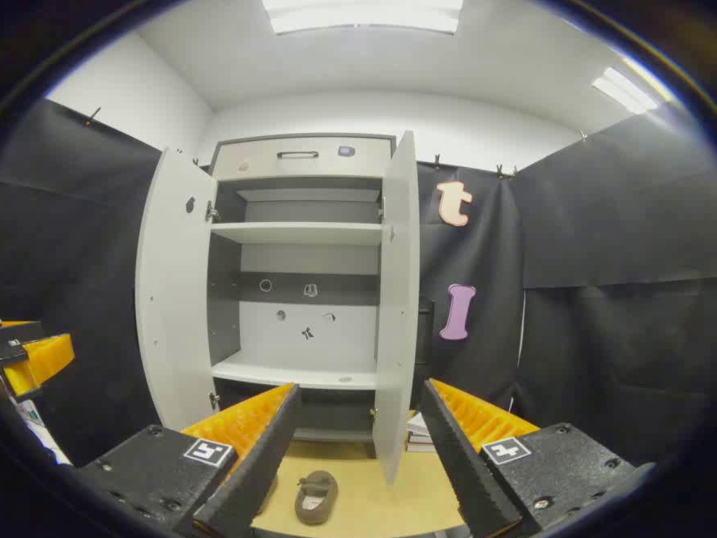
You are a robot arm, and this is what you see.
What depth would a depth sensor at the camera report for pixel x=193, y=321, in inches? 20.7 inches
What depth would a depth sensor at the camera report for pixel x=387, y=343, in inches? 20.2 inches
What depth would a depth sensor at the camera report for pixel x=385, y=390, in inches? 19.1 inches
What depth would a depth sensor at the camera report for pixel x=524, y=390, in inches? 37.6 inches
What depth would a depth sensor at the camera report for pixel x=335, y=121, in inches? 73.0 inches
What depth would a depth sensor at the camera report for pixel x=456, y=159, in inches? 55.1 inches
